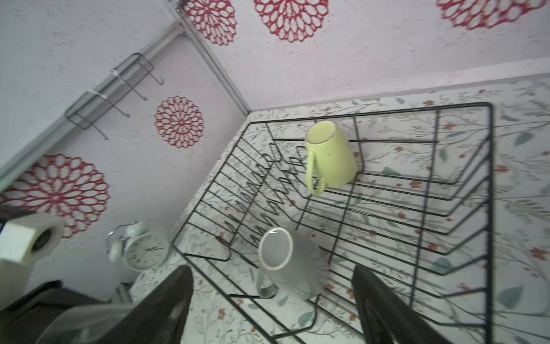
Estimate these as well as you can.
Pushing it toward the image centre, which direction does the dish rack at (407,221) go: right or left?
left

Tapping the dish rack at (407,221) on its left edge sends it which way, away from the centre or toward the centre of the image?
away from the centre

